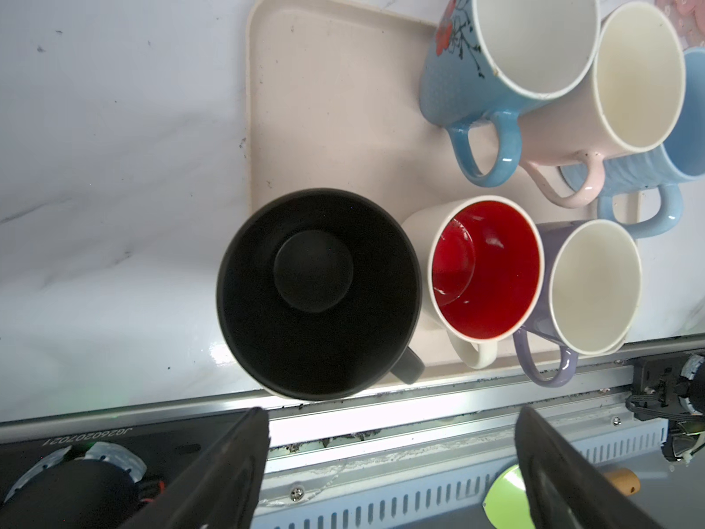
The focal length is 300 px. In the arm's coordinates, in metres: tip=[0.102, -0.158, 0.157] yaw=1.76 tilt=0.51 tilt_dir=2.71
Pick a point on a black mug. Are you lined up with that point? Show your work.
Black mug: pixel (316, 293)
Spot straight below the gripper: (345, 343)
Offset right in the picture ~ -0.012 m
Offset up in the picture ~ 0.018 m
Picture right, in the arm's axes = (cos(yaw), sin(yaw)) = (cos(1.76), sin(1.76)) = (-0.188, 0.982)
Picture up, in the arm's axes = (-sin(yaw), cos(yaw)) = (-0.982, -0.188)
Move = offset right * picture right + offset up * picture up = -0.012 * (-0.188, 0.982) + 0.018 * (-0.982, -0.188) = (-0.015, -0.015) m
New position = tip + move = (0.102, -0.158) + (-0.015, -0.015) = (0.087, -0.173) m
Distance to move = sqrt((-0.015)**2 + (-0.015)**2) = 0.021 m
Lined up (within 0.02 m)? 0.021 >= 0.02, so no
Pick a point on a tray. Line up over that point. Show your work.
Tray: pixel (331, 115)
Spot straight below the gripper: (345, 343)
Offset right in the picture ~ 0.001 m
Offset up in the picture ~ 0.142 m
Picture right, in the arm's axes = (cos(yaw), sin(yaw)) = (cos(1.76), sin(1.76)) = (-0.188, 0.982)
Picture up, in the arm's axes = (-sin(yaw), cos(yaw)) = (-0.982, -0.188)
Move = offset right * picture right + offset up * picture up = 0.001 * (-0.188, 0.982) + 0.142 * (-0.982, -0.188) = (-0.140, -0.026) m
New position = tip + move = (0.102, -0.158) + (-0.140, -0.026) = (-0.038, -0.184) m
Distance to move = sqrt((-0.140)**2 + (-0.026)**2) = 0.142 m
Already lined up (within 0.02 m)? 0.142 >= 0.02, so no
